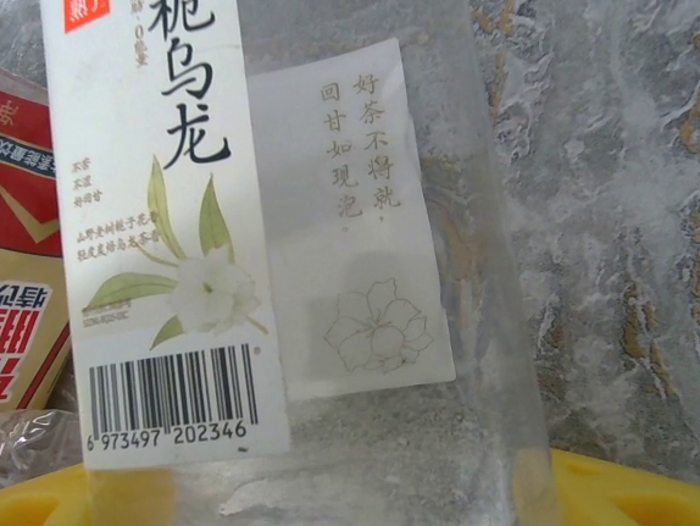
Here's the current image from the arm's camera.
the red label at (3, 205) separation from fingertips	10.0 cm
TCP delta to the white label at (360, 314)	0.4 cm to the right, 1.8 cm up, 3.2 cm forward
